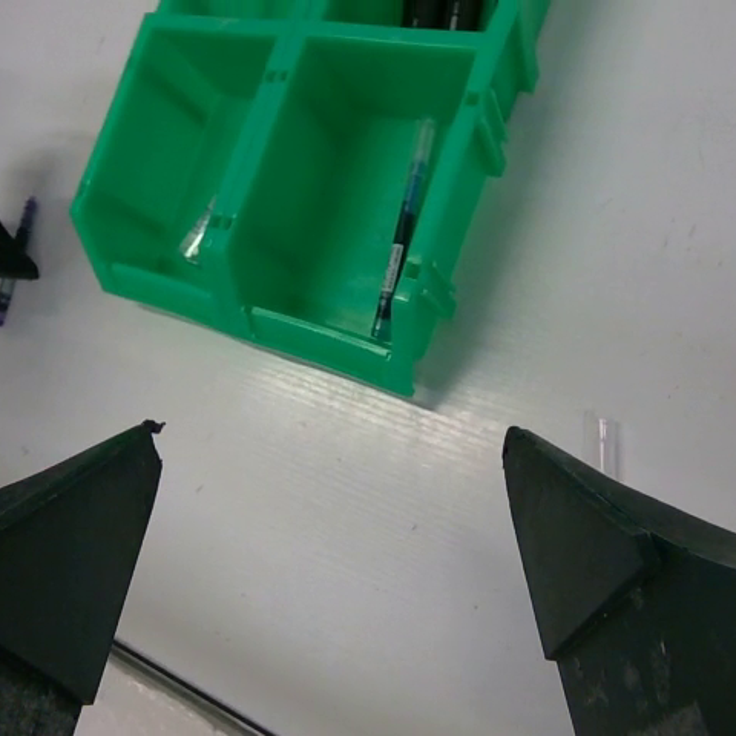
| L/R offset from the gripper to the green four-compartment tray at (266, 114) (centimeters; positive means right) | -4 |
| approach-axis distance from the fingertips to the green four-compartment tray (centimeters) | 24 |
